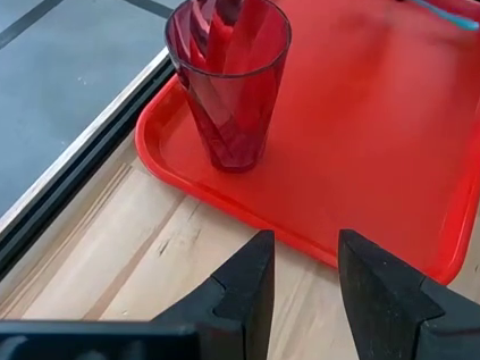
Tell me whether the jaws would still fall short of the cup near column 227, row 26 once pushed 0.4 metres along their axis. True or false? -> false
Tell me whether the jaws would still fall short of the tray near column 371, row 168 once pushed 0.1 metres along their axis. True or false? -> true
For alignment with the cup, how much vertical motion in the tool frame does the gripper need, in m? Roughly is fine. Digits only. Use signs: + is down. -> -0.07
How far should you strafe to line up with the tray, in m? Roughly is fine. Digits only. Use signs: + is left. -> -0.09
